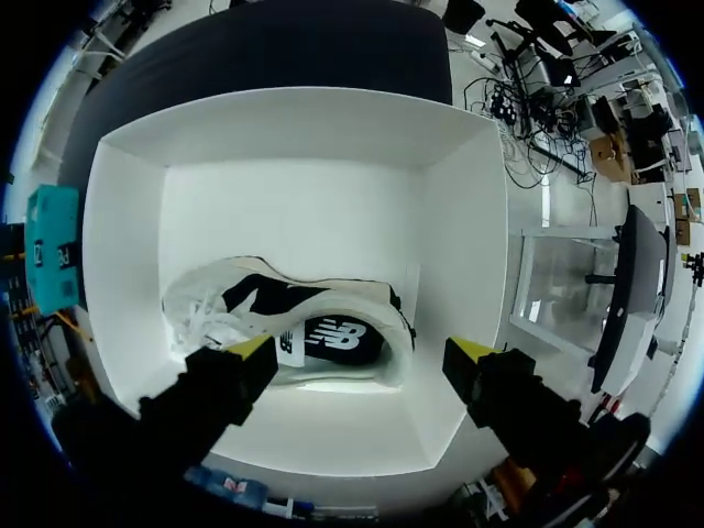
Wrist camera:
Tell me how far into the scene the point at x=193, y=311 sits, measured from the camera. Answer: 18.5 centimetres.
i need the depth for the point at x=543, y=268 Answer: Maybe 100.0 centimetres.
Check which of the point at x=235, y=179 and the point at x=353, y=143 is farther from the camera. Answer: The point at x=235, y=179 is farther.
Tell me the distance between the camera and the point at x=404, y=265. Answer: Around 26.5 centimetres.
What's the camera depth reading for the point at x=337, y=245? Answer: Maybe 25.9 centimetres.
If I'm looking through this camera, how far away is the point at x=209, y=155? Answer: It's about 21.8 centimetres away.
